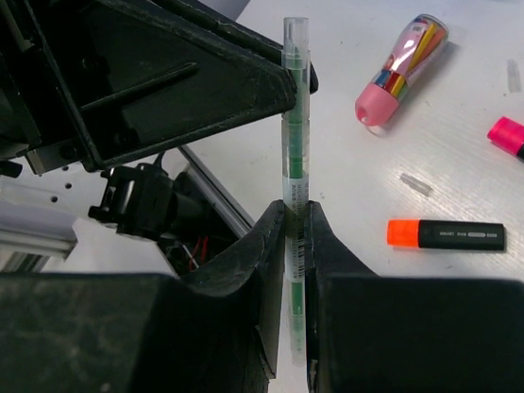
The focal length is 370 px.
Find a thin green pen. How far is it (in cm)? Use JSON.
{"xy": [295, 57], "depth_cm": 12.1}
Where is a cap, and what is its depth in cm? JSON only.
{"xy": [508, 135], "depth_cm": 33.7}
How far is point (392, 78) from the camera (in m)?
0.404
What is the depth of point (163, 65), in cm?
12.9
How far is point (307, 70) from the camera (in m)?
0.124
